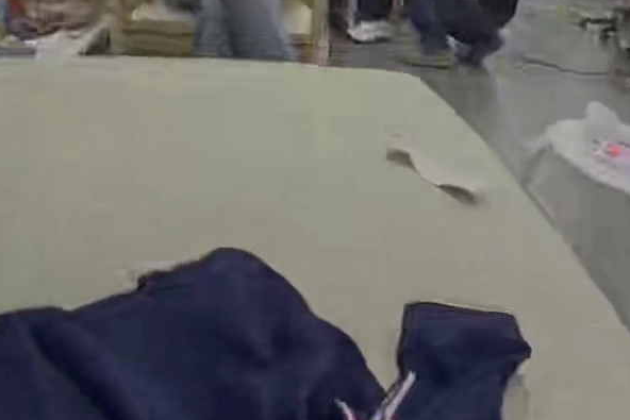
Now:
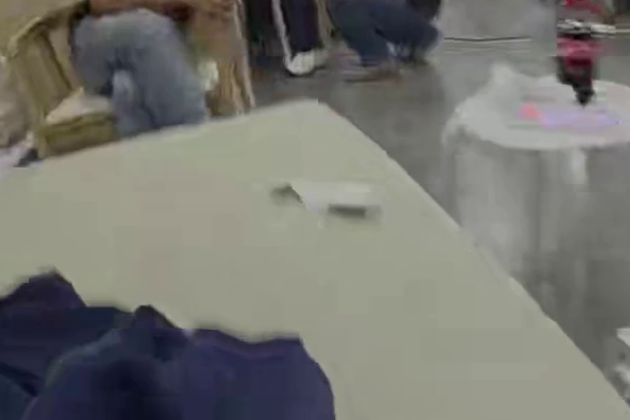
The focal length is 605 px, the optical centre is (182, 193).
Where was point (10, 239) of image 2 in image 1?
[112, 128]
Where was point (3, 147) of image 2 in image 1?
[70, 30]
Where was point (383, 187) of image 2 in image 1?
[493, 180]
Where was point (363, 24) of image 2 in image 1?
[431, 12]
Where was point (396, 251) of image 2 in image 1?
[504, 244]
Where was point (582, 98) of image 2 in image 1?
out of view
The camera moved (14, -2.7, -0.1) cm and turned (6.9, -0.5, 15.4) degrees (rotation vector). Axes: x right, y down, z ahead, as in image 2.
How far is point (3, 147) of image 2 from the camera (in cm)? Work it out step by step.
Match in image 1: (70, 30)
Lens distortion: small
Without the rotation = (70, 30) rotated by (-6.9, 0.5, -15.4) degrees = (49, 139)
Shift in x = 49 − 3 = 46 px
Pixels from centre = 49 − 182 = -133 px
Depth = (focal length × move right − pixels from centre × move ahead) / shift = (605 × 14 − (-133) × (-0.1)) / 46 = (8470 − 13.3) / 46 = 8456.7 / 46 = 183.8 cm
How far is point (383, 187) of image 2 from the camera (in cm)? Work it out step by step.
Match in image 1: (493, 180)
Lens distortion: too large to triangulate
Estimated depth ≈ 68.2 cm
